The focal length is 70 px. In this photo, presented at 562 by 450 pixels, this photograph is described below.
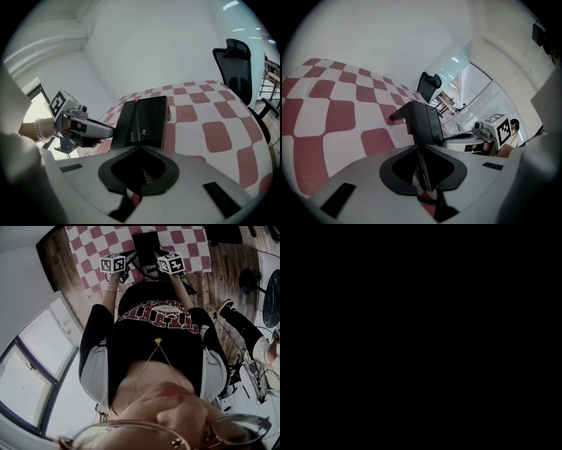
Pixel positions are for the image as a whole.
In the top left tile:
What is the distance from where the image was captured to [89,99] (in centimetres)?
106.5

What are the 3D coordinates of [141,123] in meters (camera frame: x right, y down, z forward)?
(0.002, 0.023, 0.126)

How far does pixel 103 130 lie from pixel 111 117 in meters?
0.292

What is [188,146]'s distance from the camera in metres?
0.119

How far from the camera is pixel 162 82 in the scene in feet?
3.034

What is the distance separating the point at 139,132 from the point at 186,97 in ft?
0.849

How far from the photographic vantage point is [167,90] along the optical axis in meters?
0.369

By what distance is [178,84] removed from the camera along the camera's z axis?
382 millimetres

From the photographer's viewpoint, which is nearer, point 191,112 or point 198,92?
point 191,112

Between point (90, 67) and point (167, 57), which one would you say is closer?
point (167, 57)

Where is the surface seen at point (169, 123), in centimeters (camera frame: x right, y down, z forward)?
(9.0, 3.5, 19.3)

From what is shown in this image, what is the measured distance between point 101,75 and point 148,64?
98.5 centimetres

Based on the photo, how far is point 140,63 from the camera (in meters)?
0.835

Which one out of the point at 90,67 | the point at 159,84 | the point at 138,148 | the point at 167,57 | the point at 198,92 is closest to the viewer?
the point at 138,148

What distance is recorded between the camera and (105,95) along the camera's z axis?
4.481 feet

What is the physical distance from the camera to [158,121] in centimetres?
11.0

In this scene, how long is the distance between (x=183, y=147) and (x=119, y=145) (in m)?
0.145

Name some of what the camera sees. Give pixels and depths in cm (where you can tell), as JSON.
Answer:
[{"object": "black office chair", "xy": [239, 66]}, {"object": "handset", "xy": [126, 120], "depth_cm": 14.9}]
